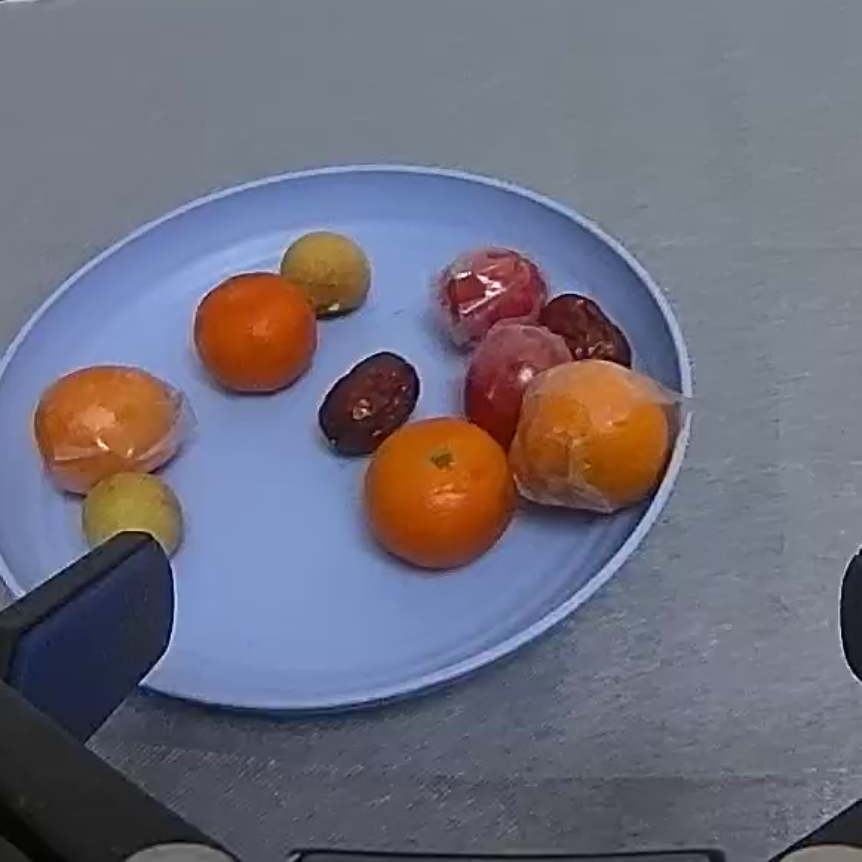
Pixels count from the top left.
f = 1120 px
How far should the jaws open to grab the plastic-wrapped orange fruit at column 595, row 425 in cm? Round it. Spell it out.
Four centimetres
What's the depth of the plastic-wrapped orange fruit at column 595, row 425 in this frame in cm? Round it. Spell it out.
Twenty-six centimetres
Distance of the blue plate from the lens in cm? Round it. Spell it out.
Twenty-seven centimetres
Give an estimate of the distance between the small yellow fruit at column 126, row 505 and the blue plate at column 298, row 612. Use cm. Round it. Spell it out.
Five centimetres
